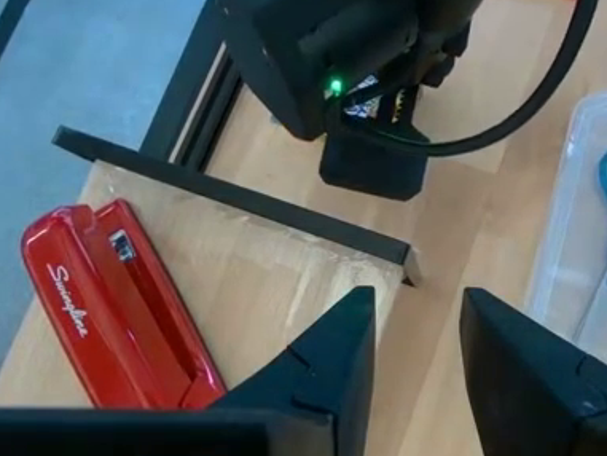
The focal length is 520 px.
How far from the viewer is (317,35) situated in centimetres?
19.3

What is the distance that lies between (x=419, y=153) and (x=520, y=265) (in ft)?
0.52

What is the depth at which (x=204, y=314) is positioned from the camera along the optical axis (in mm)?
287

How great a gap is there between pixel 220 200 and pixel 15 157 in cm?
168.0

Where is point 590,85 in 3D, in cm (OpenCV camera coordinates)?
(24.0, -12.0, 40.2)

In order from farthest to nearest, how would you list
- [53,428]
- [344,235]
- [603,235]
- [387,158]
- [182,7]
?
1. [182,7]
2. [603,235]
3. [387,158]
4. [344,235]
5. [53,428]

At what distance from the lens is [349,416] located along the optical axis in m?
0.07

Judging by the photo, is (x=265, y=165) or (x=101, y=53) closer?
(x=265, y=165)

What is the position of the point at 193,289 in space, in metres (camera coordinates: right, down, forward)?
(-0.059, 0.033, 0.292)

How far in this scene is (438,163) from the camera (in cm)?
42.2

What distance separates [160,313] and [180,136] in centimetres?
23.2

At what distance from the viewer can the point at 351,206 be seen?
1.419 ft

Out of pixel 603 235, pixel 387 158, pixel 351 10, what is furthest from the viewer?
pixel 603 235

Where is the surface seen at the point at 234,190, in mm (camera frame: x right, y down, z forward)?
(-33, -19, 264)

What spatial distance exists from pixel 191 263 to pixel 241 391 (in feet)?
0.77

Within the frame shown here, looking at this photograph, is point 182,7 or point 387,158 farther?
point 182,7

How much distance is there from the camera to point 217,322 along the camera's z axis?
284 mm

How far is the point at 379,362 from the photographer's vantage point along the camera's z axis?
40.1cm

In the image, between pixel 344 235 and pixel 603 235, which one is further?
pixel 603 235

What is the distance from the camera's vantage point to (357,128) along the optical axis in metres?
0.29

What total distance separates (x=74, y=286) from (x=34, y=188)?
1.58 metres

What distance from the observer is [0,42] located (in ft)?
6.09

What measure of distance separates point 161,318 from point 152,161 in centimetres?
8.1
